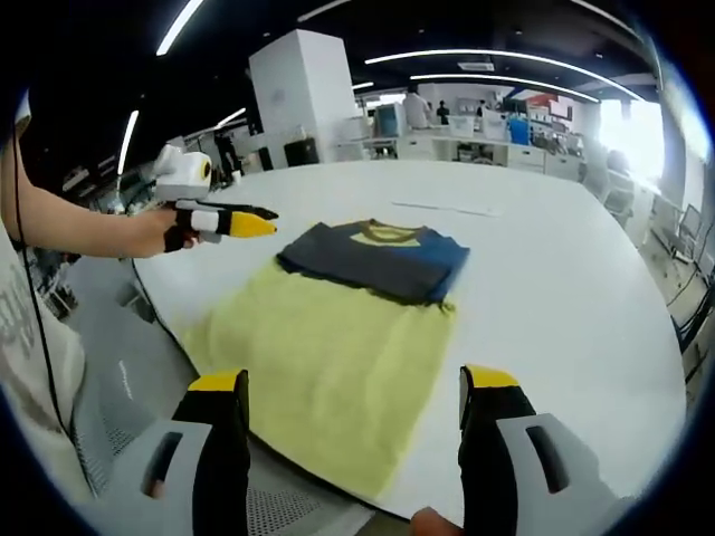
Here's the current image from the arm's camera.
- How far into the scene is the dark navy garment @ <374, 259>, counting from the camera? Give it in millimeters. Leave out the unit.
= 397
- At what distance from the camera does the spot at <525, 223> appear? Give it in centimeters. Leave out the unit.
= 43
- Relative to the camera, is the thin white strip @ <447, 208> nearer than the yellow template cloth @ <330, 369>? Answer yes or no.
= No.
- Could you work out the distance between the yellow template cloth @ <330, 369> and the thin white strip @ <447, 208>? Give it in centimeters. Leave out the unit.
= 47
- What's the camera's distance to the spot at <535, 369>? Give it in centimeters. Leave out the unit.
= 18
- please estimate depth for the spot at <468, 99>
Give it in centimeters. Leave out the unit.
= 550
